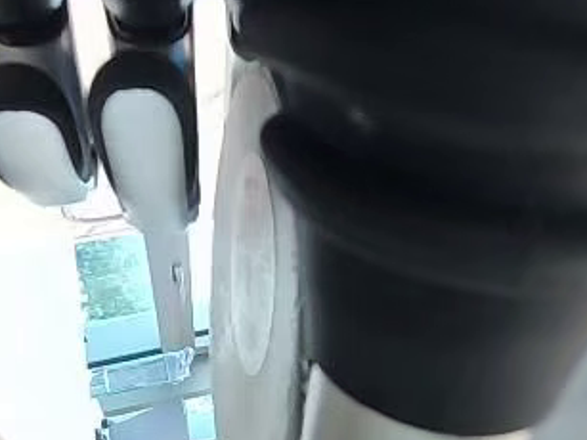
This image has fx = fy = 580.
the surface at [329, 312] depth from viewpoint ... 7.0 cm
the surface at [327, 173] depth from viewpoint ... 6.2 cm
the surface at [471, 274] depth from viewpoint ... 6.1 cm
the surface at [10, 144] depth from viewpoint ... 9.9 cm
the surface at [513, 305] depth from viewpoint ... 6.2 cm
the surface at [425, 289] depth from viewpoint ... 6.2 cm
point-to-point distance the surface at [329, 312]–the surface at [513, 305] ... 2.0 cm
